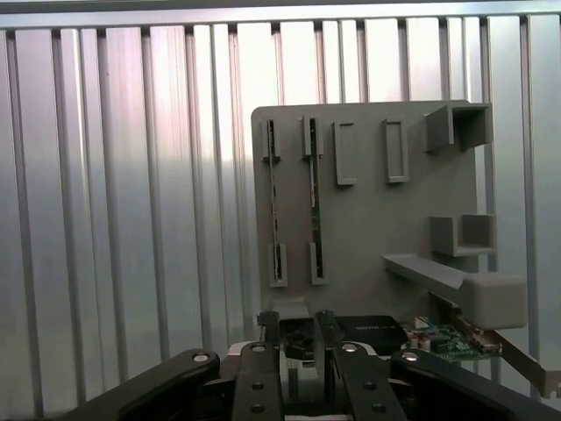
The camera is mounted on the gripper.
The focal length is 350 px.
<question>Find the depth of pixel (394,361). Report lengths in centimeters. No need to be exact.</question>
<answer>10 centimeters.</answer>
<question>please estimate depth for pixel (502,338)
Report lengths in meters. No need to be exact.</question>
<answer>0.24 meters.</answer>
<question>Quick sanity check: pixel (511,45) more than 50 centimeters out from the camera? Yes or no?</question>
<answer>No.</answer>
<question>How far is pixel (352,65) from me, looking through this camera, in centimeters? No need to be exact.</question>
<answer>32 centimeters.</answer>
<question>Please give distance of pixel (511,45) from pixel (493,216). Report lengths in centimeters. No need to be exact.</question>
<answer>18 centimeters.</answer>
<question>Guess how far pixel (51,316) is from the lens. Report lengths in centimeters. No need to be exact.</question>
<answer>32 centimeters.</answer>
